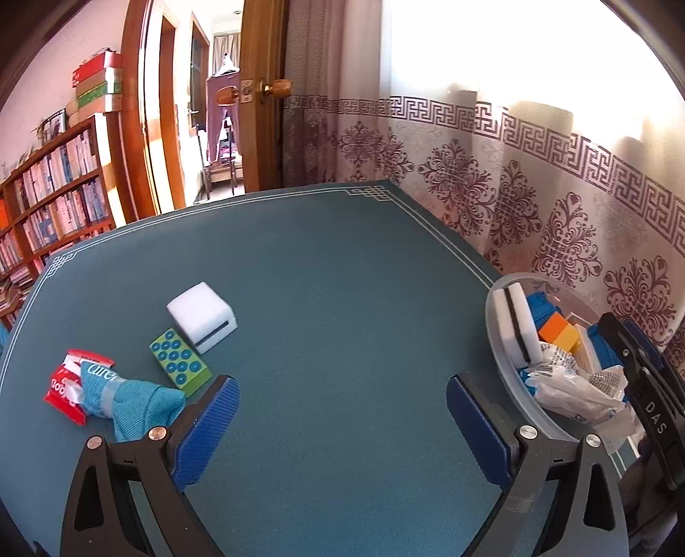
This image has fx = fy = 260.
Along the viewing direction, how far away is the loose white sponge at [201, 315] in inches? 7.6
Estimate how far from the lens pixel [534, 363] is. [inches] 6.6
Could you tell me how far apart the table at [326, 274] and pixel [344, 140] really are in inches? 23.3
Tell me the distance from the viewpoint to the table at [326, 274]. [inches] 11.2
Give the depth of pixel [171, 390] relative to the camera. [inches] 5.8
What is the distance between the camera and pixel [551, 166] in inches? 9.4
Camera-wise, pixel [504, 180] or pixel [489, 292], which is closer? pixel [489, 292]
